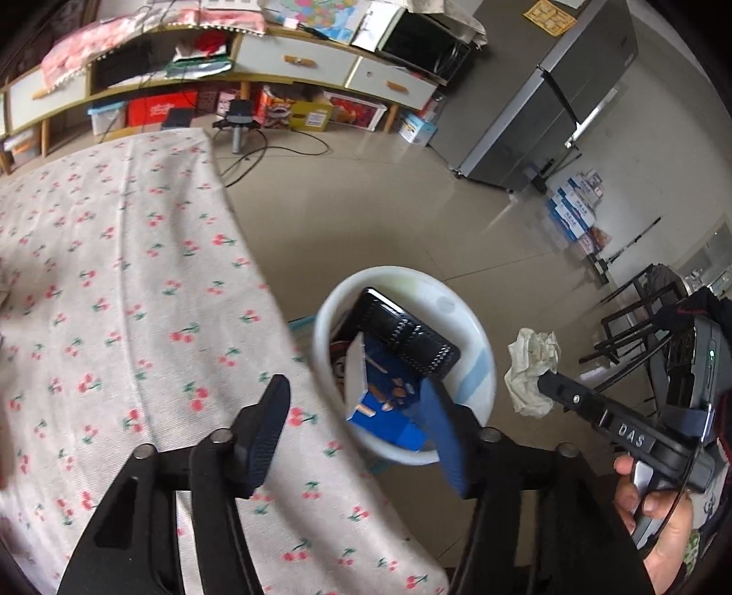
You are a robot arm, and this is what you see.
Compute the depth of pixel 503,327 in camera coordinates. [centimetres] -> 83.8cm
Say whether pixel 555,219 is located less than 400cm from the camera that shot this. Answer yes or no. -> Yes
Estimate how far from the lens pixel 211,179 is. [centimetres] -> 23.0cm
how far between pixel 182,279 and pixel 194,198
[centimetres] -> 9.3cm
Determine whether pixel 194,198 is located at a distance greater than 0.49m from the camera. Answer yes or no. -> No
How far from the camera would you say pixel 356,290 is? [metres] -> 0.253m
